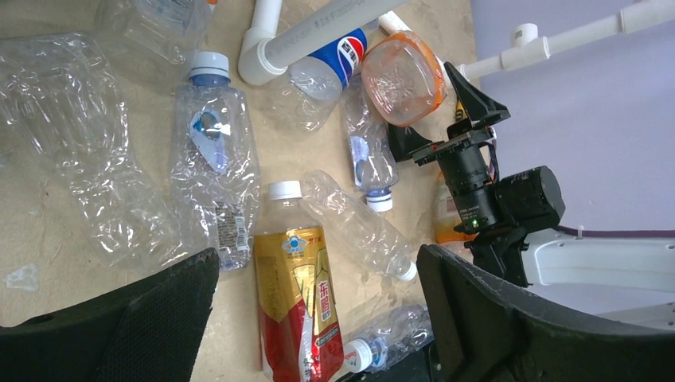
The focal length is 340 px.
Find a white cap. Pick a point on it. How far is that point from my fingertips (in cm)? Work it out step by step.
Where the fingertips would meet: pixel (324, 250), depth ≈ 14.8 cm
White cap: pixel (284, 190), depth ≈ 31.0 cm
Forward = object depth - fingertip depth = 31.0 - 14.8 = 16.2 cm
Right of the fingertips ≈ -4.5 cm
Down from the fingertips ≈ -2.7 cm
Distance = √(forward² + right² + down²) = √(16.2² + (-4.5)² + (-2.7)²) = 17.0 cm
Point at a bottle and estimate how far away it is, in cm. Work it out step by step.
Position in the image: (303, 356)
Edge pixels: (257, 285), (331, 279)
Span in the image = √((331 - 257)² + (285 - 279)²) = 74 px
Actual span ≈ 6.7 cm
Depth = focal length × actual span / span in the image = 340 × 6.7 / 74 = 30.8 cm
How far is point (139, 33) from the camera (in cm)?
22.0
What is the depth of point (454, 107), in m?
0.656
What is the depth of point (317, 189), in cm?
34.4
